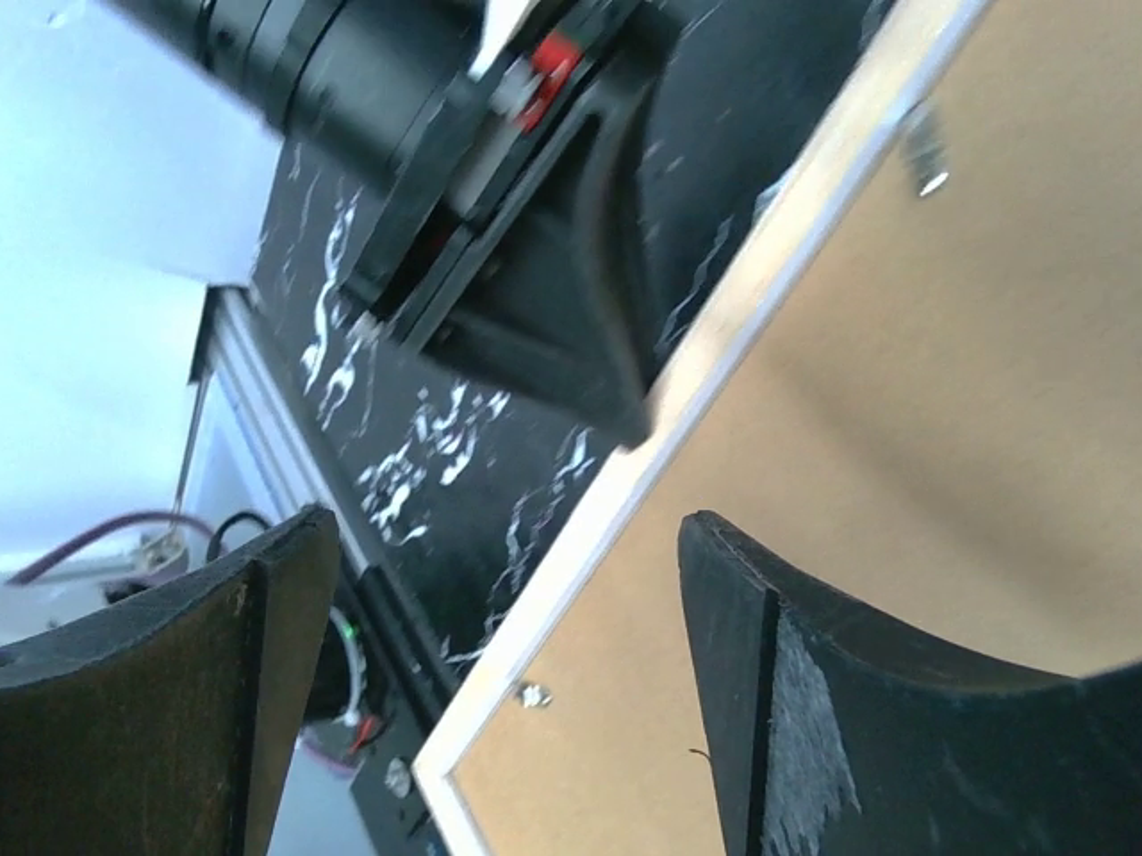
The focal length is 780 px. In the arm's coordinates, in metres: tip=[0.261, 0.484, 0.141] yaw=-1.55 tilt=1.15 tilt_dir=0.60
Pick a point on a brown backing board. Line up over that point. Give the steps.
Brown backing board: at (996, 436)
Going straight down, the gripper lands at: (822, 494)
Error right in the picture ≈ 0.046 m
Error up in the picture ≈ 0.016 m
Picture right, in the arm's axes = (cos(yaw), sin(yaw)) = (cos(-1.55), sin(-1.55)) = (0.021, -1.000)
Picture up, in the arm's axes = (-sin(yaw), cos(yaw)) = (1.000, 0.021)
Move = error right · picture right + error up · picture up = 0.046 · (0.021, -1.000) + 0.016 · (1.000, 0.021) = (0.017, -0.046) m
Goal = tip + move = (0.261, 0.484) + (0.017, -0.046) = (0.278, 0.438) m
Distance to move = √(0.017² + (-0.046)²) = 0.049 m
Lined up before moving (within 0.02 m)? 0.049 ≥ 0.02, so no
